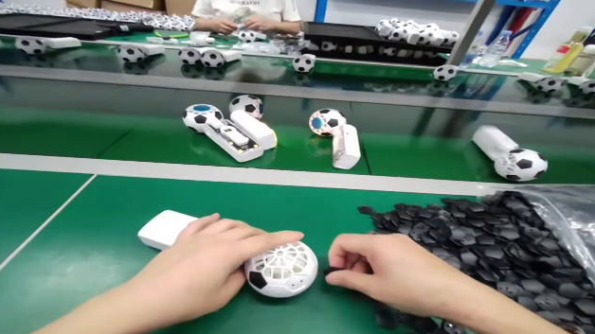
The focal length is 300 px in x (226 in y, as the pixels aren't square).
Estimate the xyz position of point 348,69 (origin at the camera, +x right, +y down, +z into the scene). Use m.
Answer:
(0.200, -0.503, 1.150)

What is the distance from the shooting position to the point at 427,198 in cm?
40.4

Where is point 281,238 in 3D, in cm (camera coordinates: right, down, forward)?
(-1.4, 8.1, 25.4)

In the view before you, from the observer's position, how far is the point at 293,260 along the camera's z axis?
0.813 ft

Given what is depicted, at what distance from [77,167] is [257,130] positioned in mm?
254

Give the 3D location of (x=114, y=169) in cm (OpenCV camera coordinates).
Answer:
(-24.6, 0.5, 40.2)

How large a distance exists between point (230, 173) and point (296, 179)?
90 millimetres

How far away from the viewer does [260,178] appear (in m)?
0.395

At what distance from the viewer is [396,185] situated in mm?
400

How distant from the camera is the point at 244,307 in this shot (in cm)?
26.4

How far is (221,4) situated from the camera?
4.164 ft

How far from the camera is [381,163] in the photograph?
1368 mm

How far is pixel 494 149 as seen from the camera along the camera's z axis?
1.634 feet

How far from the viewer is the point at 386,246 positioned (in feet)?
0.749

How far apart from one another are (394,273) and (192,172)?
30.0 centimetres
